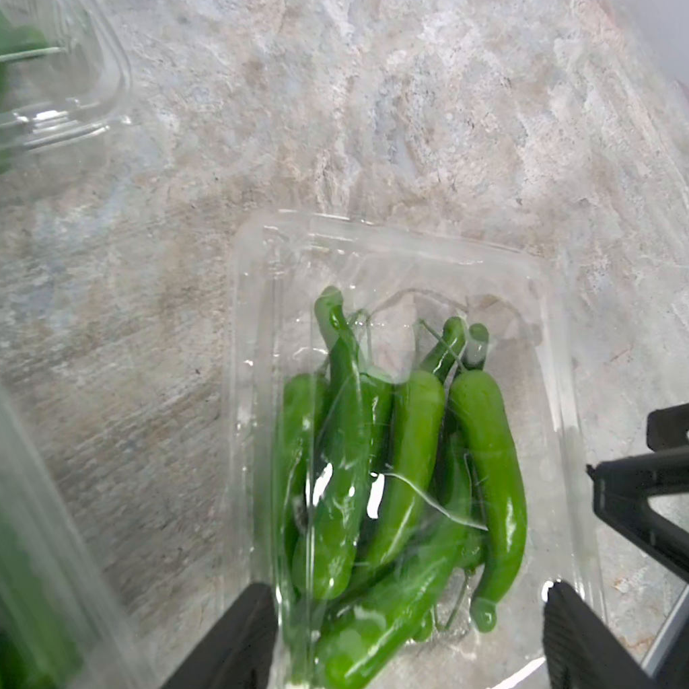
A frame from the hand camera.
[request] Does the gripper move toward the container near [463, 683] when it travels right?
1) Yes
2) No
[reply] 1
[request] is the curved green pepper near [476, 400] right of the gripper?
1) No
2) Yes
[reply] 2
[request] The container near [463, 683] remains still. In the picture, must the curved green pepper travel down or up to get to it?
1) up
2) down
[reply] 2
